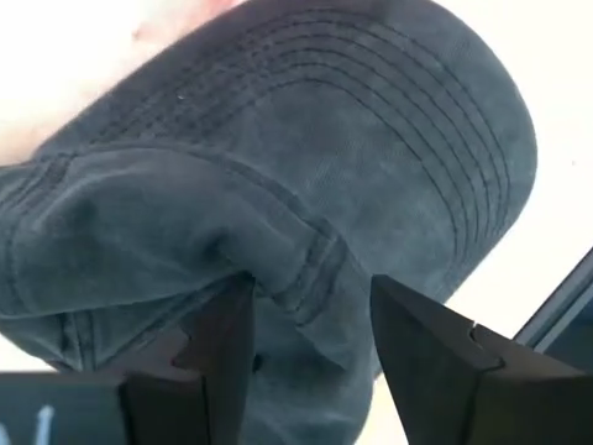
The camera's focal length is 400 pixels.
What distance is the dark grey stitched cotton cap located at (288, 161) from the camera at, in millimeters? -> 130
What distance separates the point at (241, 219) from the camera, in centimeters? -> 11.7
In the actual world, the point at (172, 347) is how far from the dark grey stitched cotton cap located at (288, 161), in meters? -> 0.078
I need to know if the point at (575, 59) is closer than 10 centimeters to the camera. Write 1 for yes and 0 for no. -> 0
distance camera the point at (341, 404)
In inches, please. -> 5.6
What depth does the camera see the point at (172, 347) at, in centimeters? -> 6.6
